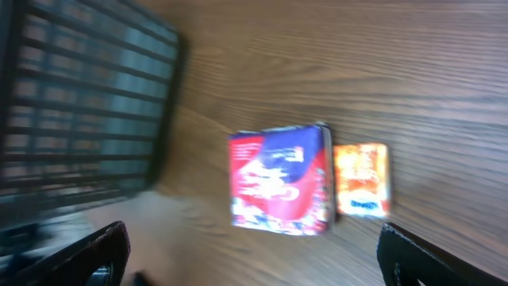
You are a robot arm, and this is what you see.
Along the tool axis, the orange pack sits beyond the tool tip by sixteen centimetres.
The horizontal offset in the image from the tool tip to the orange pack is eleven centimetres to the right.
